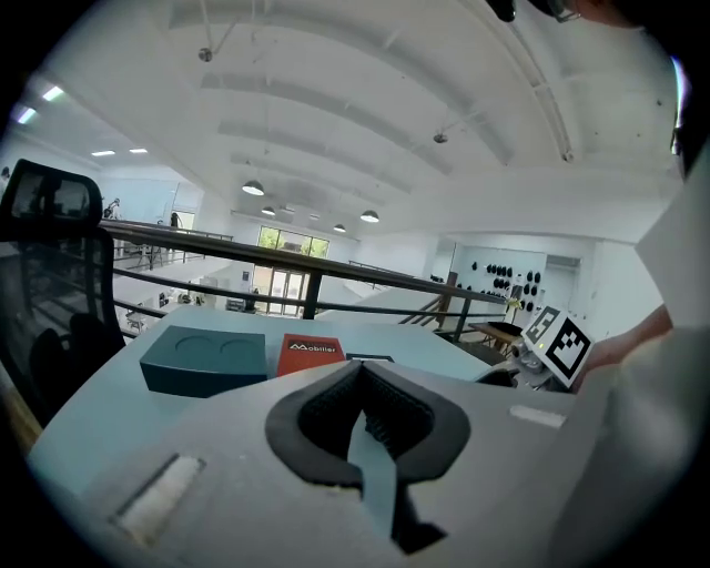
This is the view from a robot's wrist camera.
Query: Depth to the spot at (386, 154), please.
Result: 3320 mm
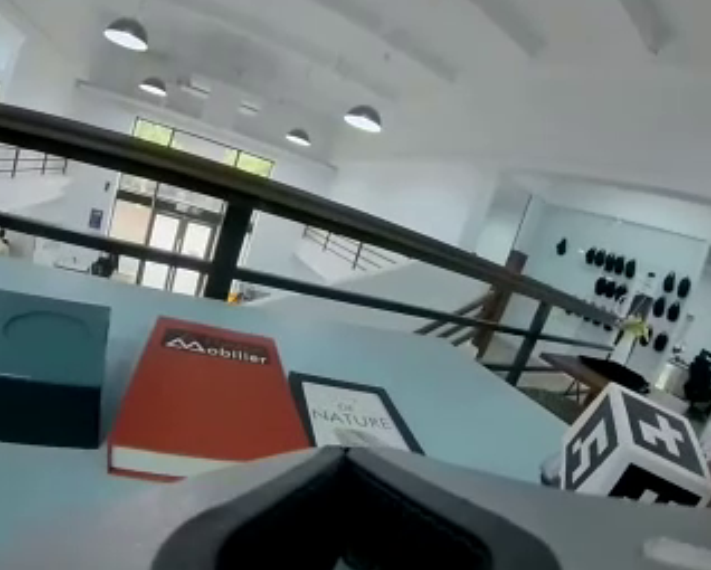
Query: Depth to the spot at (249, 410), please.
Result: 312 mm
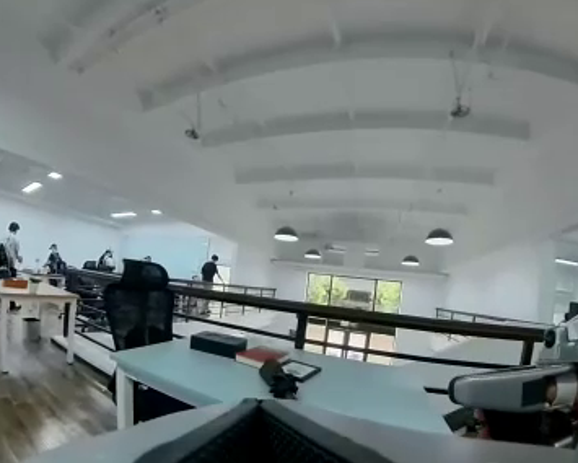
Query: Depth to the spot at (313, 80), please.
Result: 3114 mm
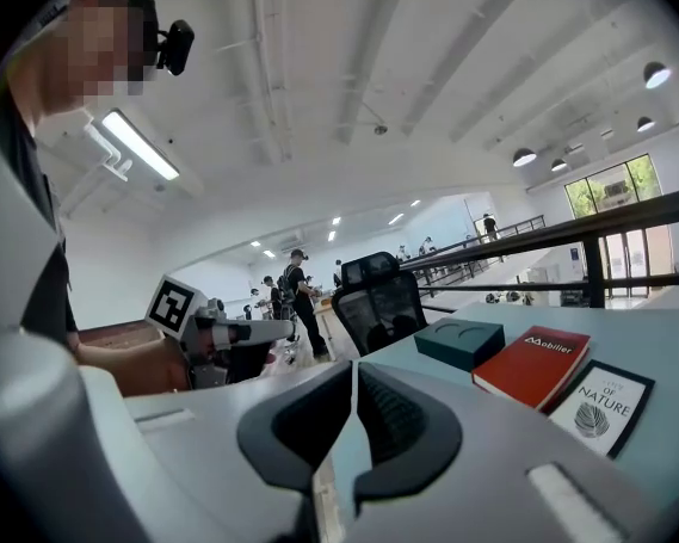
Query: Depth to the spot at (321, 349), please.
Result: 2862 mm
